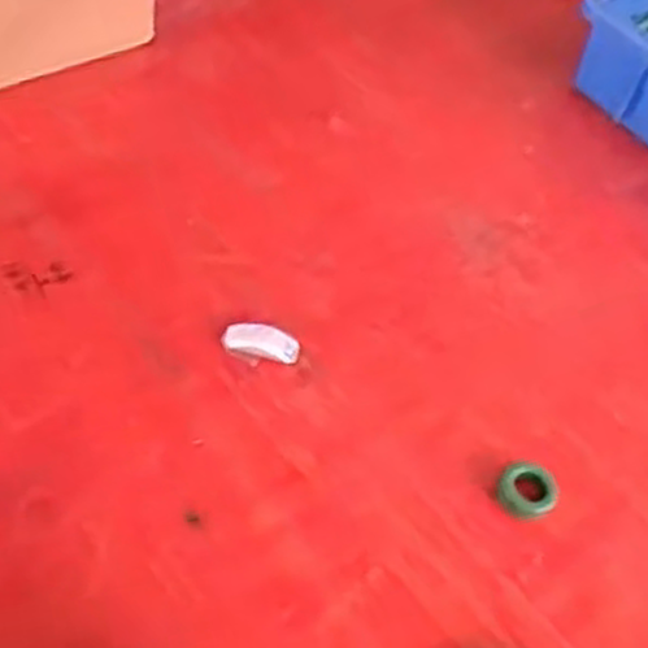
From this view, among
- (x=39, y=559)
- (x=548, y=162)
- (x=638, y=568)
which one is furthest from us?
(x=548, y=162)

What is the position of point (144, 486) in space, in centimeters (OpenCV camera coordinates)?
(-9.8, 8.9, 53.8)

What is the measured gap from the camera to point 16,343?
57.8 cm

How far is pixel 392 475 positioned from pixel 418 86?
0.340 m

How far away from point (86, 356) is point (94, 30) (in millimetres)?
264

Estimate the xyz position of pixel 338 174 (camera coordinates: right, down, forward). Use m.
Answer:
(0.009, -0.105, 0.711)

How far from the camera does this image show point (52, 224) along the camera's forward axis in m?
0.633

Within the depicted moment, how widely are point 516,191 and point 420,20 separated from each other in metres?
0.184

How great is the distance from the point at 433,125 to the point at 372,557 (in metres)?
0.355

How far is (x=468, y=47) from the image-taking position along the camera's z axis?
2.658 ft

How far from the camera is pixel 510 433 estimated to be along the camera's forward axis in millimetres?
604

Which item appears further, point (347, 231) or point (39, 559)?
point (347, 231)

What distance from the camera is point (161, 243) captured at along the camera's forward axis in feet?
2.087

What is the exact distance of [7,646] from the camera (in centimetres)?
47.5

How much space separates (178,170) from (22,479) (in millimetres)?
246

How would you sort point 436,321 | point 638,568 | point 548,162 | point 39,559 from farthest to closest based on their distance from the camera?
point 548,162, point 436,321, point 638,568, point 39,559

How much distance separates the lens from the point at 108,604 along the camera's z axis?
497 mm

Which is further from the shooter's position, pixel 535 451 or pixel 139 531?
pixel 535 451

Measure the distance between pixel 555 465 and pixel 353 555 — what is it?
0.447 feet

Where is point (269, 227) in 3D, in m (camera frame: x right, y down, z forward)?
(-0.037, -0.064, 0.662)

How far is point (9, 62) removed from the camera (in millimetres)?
684

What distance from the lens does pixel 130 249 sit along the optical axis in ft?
2.068

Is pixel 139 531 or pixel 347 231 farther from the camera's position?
pixel 347 231
